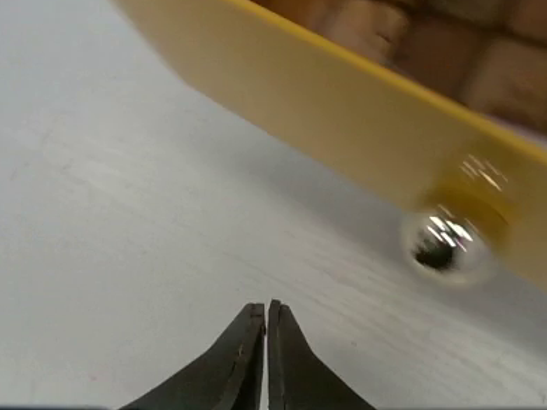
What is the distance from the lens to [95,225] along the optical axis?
11.49 inches

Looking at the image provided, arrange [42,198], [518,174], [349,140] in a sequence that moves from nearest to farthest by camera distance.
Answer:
[518,174] < [349,140] < [42,198]

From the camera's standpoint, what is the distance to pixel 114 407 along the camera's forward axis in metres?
0.267

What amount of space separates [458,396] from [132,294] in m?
0.166

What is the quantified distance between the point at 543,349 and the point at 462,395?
42 mm

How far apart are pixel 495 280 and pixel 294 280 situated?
0.310ft

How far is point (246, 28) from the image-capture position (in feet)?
0.387

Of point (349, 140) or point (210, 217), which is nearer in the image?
point (349, 140)

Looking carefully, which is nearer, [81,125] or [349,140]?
[349,140]

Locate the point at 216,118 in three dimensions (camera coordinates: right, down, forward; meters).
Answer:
(-0.030, -0.045, 0.294)

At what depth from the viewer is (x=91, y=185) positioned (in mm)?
298

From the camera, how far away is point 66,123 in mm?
310

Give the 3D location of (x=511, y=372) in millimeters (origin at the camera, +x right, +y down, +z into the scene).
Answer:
(107, 76, 237)

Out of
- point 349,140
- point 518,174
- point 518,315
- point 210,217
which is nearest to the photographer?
point 518,174

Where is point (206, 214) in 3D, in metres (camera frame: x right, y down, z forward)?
(-0.034, 0.005, 0.282)

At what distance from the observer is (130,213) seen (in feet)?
0.951

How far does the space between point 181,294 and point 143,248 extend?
32 millimetres

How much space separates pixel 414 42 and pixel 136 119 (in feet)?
0.530

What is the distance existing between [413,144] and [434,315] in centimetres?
15.3

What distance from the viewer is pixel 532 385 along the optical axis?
23.4cm

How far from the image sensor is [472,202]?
4.67 inches

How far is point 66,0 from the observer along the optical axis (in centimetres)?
32.9

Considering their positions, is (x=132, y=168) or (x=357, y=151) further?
(x=132, y=168)
